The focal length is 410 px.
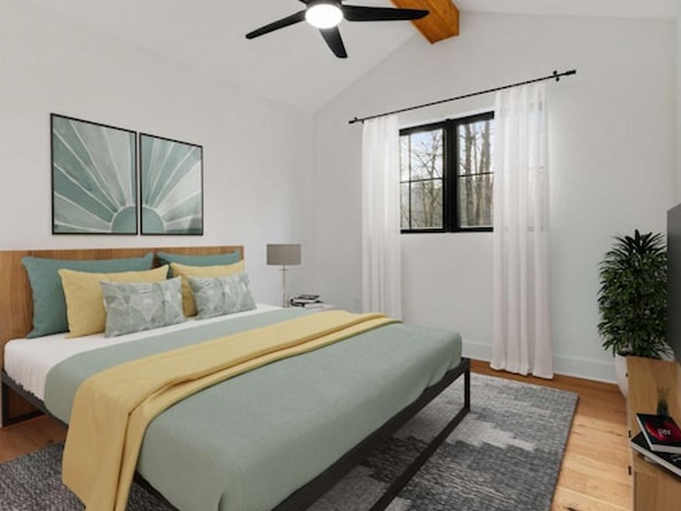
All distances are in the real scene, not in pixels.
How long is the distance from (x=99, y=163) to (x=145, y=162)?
37cm

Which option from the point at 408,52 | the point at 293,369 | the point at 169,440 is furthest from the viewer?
the point at 408,52

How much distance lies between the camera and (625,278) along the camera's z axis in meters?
2.90

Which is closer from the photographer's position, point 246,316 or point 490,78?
point 246,316

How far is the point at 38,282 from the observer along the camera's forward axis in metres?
2.45

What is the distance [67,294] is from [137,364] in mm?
1036

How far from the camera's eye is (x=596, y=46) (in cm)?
335

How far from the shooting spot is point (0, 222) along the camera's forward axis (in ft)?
8.00

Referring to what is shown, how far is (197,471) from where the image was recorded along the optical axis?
119 cm

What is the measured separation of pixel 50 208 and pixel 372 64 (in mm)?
3419

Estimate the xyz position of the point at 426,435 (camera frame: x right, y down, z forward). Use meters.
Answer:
(0.49, 1.04, 2.43)

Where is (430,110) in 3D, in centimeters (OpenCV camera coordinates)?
(89, -146, 414)

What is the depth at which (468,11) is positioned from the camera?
3862 millimetres

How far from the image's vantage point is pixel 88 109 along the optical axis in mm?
2844

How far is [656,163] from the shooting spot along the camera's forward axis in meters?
3.21

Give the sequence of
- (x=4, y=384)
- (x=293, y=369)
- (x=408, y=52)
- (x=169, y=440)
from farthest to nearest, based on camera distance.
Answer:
(x=408, y=52) → (x=4, y=384) → (x=293, y=369) → (x=169, y=440)

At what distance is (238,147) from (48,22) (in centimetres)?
182

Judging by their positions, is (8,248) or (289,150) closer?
(8,248)

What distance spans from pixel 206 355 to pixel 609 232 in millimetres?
3175

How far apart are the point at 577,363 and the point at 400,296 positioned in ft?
5.27

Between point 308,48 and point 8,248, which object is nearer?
point 8,248

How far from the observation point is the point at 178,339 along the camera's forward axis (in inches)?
90.4

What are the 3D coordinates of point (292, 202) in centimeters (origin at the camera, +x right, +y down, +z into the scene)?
(-58, -63, 479)
